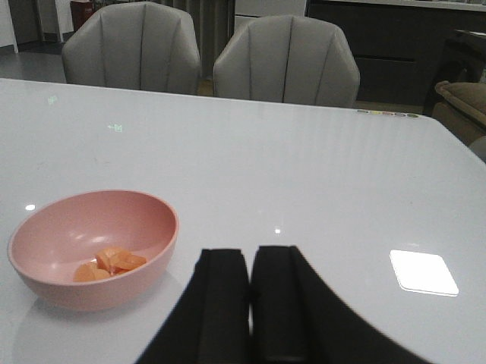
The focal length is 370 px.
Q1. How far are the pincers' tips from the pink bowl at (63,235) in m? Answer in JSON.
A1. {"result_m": 0.28}

